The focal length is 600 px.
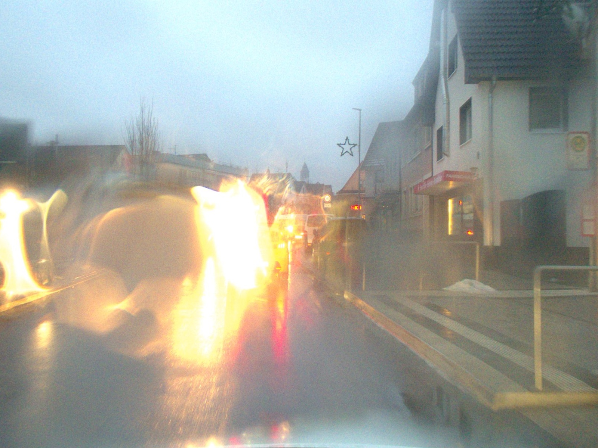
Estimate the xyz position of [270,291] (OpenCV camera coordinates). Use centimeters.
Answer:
(-77, 173, 1626)

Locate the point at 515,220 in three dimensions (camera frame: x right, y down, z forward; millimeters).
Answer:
(6352, -88, 17875)

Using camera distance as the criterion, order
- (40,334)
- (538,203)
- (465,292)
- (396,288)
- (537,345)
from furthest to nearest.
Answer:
(538,203) > (396,288) > (465,292) > (40,334) > (537,345)

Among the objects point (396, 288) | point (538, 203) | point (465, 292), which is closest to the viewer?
point (465, 292)

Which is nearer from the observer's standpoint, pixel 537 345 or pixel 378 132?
pixel 537 345

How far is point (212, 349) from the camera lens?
7.42 meters

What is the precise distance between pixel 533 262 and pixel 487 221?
176 centimetres

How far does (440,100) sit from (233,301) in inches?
534

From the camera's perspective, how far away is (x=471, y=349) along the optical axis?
22.1 feet

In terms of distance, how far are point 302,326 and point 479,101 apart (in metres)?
12.3

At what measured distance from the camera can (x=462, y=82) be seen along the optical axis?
21.3 metres

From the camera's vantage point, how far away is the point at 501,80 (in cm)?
1836

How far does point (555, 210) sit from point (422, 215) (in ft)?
42.8

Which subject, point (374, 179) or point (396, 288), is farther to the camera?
point (374, 179)

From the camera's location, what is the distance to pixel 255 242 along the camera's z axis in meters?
16.3

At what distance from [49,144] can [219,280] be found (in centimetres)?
1647

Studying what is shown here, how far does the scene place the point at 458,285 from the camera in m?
13.2

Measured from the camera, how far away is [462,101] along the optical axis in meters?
21.1

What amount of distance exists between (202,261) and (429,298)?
21.4 meters

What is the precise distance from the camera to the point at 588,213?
42.6 ft

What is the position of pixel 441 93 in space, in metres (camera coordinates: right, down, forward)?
(5.92, -5.16, 25.10)

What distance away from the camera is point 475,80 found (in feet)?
60.4

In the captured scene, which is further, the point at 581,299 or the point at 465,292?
the point at 465,292
